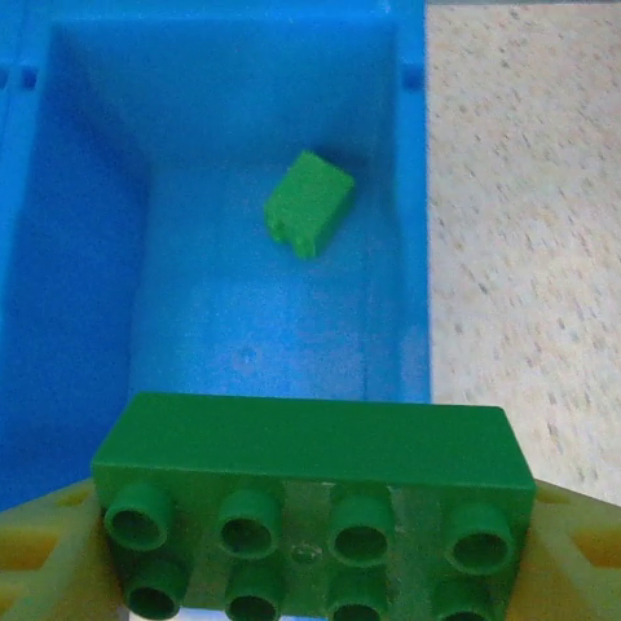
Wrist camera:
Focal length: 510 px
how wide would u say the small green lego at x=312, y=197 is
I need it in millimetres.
approximately 35 millimetres
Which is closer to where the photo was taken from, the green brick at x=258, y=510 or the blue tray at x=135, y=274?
the green brick
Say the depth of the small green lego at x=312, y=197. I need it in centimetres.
approximately 25.1 centimetres
